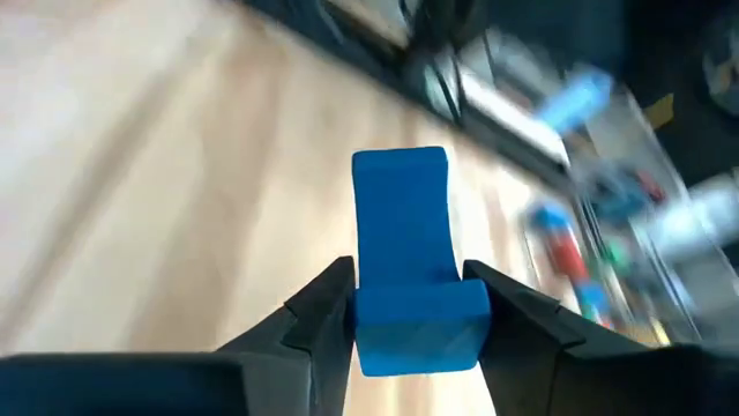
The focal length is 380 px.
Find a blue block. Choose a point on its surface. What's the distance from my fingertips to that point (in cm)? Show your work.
Where the fingertips would meet: at (412, 274), depth: about 10.9 cm
Blue block: at (424, 322), depth: about 8.1 cm
Ahead = object depth - fingertip depth = 8.1 - 10.9 = -2.8 cm
Right of the fingertips: about 0.0 cm
Down from the fingertips: about 0.6 cm
Distance = sqrt(ahead^2 + right^2 + down^2) = sqrt((-2.8)^2 + 0.0^2 + 0.6^2) = 2.9 cm
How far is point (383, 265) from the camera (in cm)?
9.6
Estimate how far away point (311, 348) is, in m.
0.060
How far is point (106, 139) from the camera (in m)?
0.248
